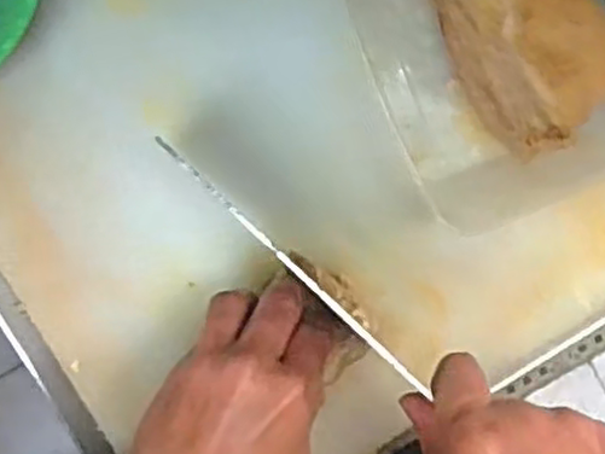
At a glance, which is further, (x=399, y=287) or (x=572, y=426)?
(x=399, y=287)

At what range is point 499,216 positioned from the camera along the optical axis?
49.6 centimetres

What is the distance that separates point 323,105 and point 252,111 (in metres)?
0.040

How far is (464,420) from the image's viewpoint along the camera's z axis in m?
0.355

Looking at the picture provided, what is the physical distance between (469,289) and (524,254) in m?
0.039

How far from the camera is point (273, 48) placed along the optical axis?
465mm

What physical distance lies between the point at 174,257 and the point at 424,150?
156 millimetres

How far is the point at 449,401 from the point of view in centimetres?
37.0

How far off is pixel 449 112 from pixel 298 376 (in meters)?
0.192

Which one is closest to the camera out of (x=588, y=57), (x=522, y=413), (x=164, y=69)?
(x=522, y=413)

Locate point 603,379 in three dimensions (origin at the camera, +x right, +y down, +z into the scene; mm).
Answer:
(460, 235, 1382)

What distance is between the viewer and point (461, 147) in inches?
18.97

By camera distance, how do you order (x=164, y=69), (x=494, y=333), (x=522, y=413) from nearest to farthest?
(x=522, y=413), (x=164, y=69), (x=494, y=333)

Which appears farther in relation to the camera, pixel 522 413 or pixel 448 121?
pixel 448 121

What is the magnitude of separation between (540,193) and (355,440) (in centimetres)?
17.9

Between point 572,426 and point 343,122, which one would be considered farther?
point 343,122

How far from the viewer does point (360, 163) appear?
0.477m

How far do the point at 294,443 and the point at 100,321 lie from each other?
0.150 m

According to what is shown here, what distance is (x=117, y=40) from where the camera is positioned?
1.455ft

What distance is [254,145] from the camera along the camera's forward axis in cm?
46.8

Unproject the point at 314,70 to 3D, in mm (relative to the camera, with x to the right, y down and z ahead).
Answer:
(6, -90, 471)

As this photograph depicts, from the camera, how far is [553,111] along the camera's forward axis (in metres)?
0.420

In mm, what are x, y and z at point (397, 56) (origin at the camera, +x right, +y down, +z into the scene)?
(53, -98, 476)
